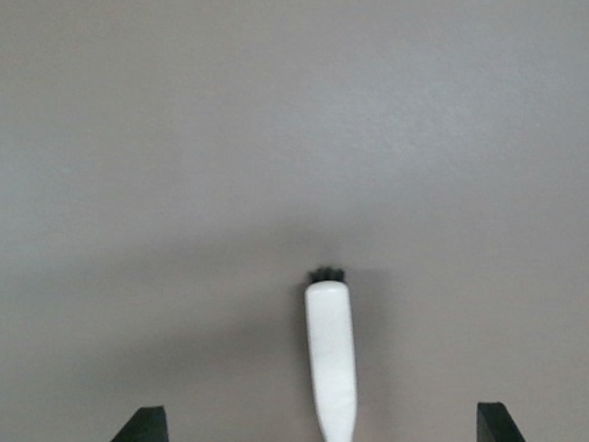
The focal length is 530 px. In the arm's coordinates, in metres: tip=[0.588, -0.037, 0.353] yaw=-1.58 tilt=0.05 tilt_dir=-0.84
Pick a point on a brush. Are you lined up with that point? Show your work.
Brush: pixel (329, 304)
Spot straight below the gripper: (330, 252)
Error right in the picture ≈ -0.002 m
Error up in the picture ≈ -0.040 m
Picture right, in the arm's axes = (cos(yaw), sin(yaw)) = (cos(-1.58), sin(-1.58)) = (-0.009, -1.000)
Picture up, in the arm's axes = (-sin(yaw), cos(yaw)) = (1.000, -0.009)
Move = error right · picture right + error up · picture up = -0.002 · (-0.009, -1.000) + (-0.040) · (1.000, -0.009) = (-0.040, 0.002) m
New position = tip + move = (0.588, -0.037) + (-0.040, 0.002) = (0.548, -0.035) m
Distance to move = √((-0.040)² + 0.002²) = 0.040 m
Lined up (within 0.02 m)? 0.040 ≥ 0.02, so no
